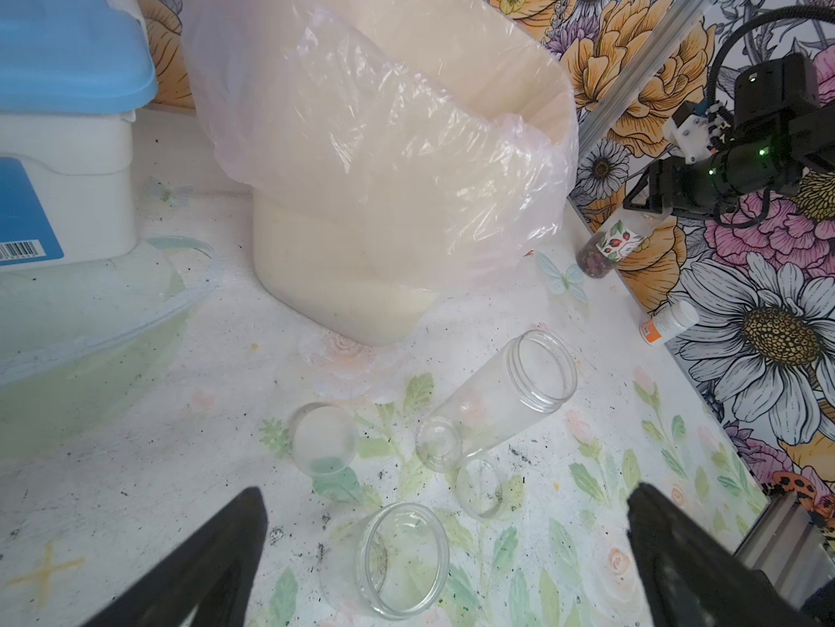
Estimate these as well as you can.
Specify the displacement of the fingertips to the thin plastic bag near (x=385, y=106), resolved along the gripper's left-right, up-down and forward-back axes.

Go 34 mm left, 85 mm up and 148 mm forward.

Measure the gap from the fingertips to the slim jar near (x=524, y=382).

The gap is 153 mm.

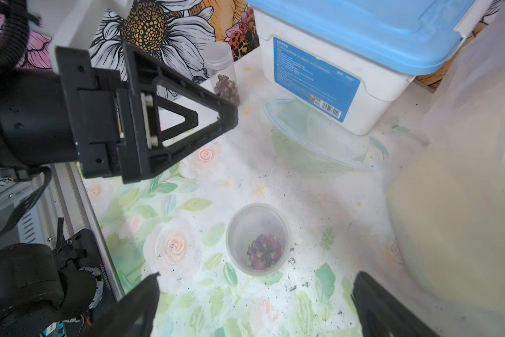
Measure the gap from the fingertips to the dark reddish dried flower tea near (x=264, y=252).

The gap is 235 mm.

